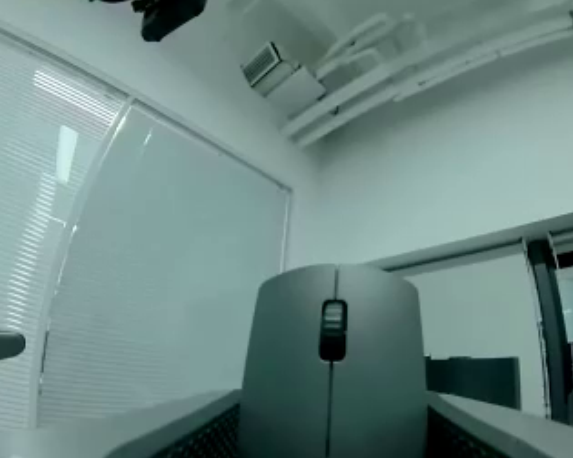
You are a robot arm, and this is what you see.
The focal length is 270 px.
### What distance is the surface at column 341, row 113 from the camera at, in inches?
72.1 in

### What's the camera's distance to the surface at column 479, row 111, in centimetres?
136.5 cm

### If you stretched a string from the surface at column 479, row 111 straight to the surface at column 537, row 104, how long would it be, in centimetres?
34.6 cm

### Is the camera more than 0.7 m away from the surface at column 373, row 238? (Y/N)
Y

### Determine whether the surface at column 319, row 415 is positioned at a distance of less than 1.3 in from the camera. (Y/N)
N

